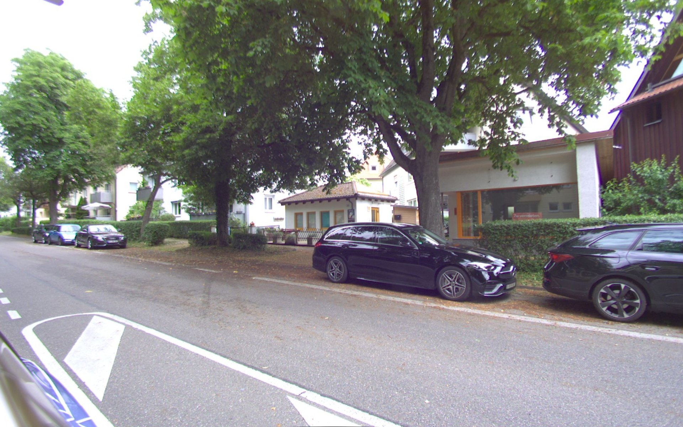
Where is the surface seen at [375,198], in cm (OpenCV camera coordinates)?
(244, -83, 2196)

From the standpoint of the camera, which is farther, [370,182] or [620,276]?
[370,182]

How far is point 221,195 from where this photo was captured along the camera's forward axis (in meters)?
16.6

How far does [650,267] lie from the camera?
4903 mm

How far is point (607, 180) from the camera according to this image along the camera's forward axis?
51.7 ft

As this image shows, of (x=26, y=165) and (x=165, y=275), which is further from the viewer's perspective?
(x=26, y=165)

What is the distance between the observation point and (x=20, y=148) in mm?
29052

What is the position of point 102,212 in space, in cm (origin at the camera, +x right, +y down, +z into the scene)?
(-3004, 6, 4556)

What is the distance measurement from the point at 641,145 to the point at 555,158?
3806 mm

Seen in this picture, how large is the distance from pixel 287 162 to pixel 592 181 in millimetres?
11594

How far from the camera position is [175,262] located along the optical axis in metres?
13.3

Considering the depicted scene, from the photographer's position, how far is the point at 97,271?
35.5 ft

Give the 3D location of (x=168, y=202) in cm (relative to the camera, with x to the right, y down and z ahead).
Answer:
(-1642, -96, 3479)

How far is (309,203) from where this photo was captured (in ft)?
76.7

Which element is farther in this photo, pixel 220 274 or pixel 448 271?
pixel 220 274

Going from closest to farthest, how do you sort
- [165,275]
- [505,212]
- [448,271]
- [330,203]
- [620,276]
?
[620,276] < [448,271] < [165,275] < [505,212] < [330,203]

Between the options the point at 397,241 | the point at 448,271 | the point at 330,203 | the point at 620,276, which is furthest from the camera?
the point at 330,203

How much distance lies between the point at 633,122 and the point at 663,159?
1.87 meters

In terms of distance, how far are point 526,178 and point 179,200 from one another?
29.9 metres

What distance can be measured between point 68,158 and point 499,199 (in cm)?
3376

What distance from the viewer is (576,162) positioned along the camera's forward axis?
40.4 feet

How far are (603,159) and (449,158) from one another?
5.56 m

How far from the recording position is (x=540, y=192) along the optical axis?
1722cm
